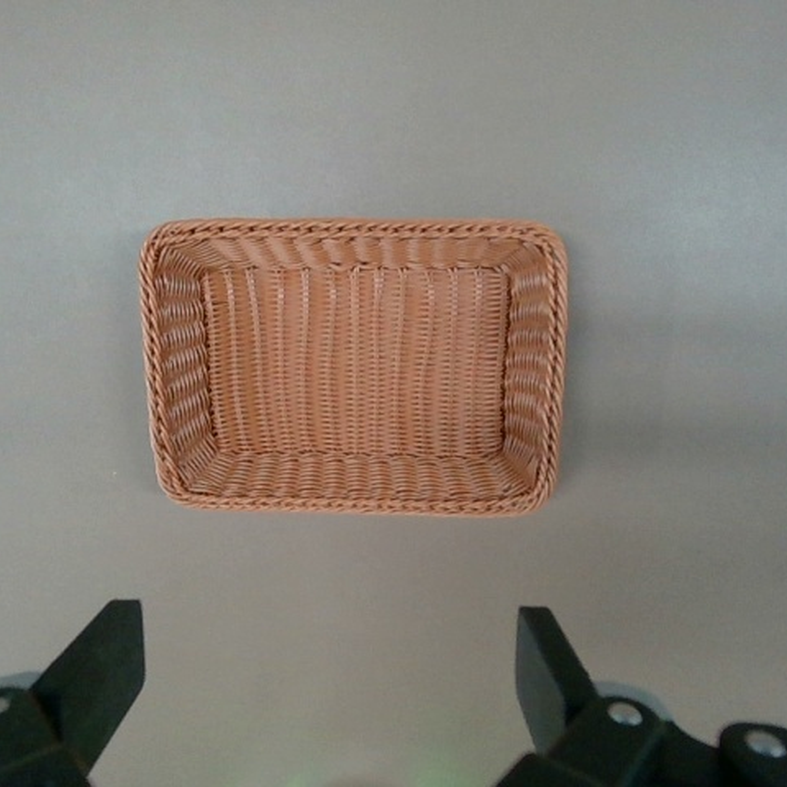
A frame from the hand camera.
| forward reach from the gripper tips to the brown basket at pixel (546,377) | 36.3 centimetres. |
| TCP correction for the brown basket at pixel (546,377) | 15.4 centimetres right, then 4.9 centimetres up. |
